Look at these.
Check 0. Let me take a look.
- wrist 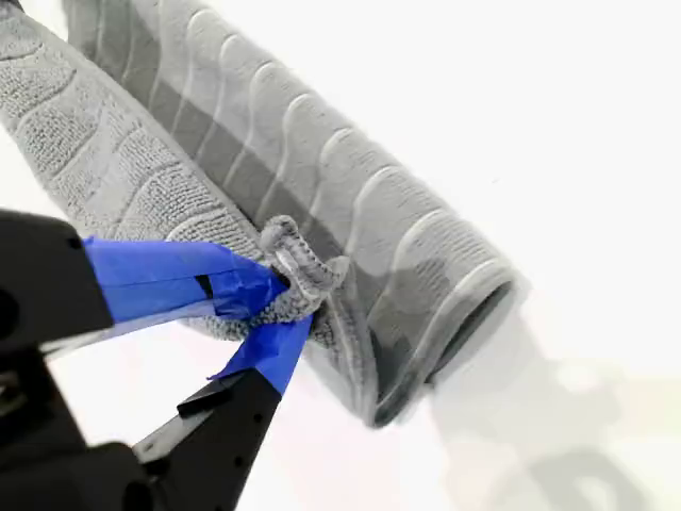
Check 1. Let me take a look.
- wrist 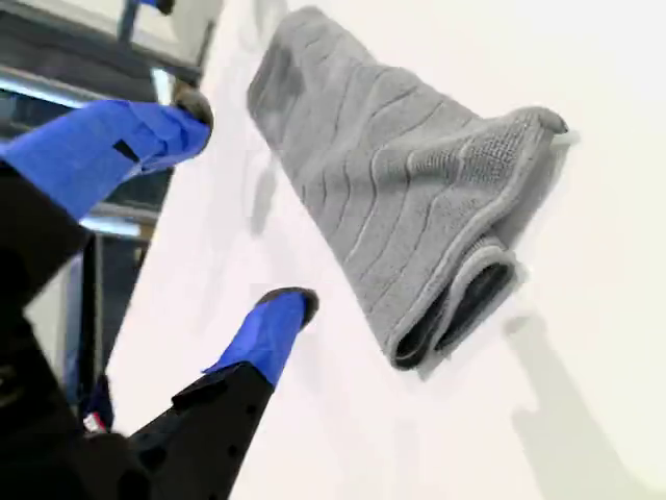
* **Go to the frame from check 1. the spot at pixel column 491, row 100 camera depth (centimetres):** 23
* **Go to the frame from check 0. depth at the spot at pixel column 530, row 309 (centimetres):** 17
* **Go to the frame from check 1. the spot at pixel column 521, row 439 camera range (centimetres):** 19
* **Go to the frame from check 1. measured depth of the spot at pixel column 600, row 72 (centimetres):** 18
